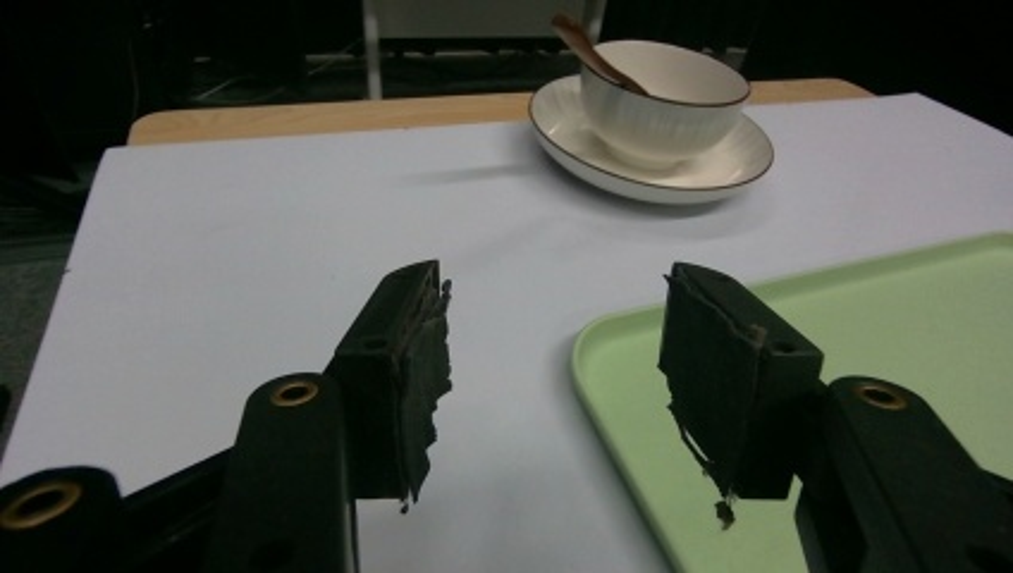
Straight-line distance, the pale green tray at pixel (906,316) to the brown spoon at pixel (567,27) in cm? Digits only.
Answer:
25.5
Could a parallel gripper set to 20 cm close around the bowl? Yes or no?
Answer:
Yes.
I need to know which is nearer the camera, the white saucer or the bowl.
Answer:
bowl
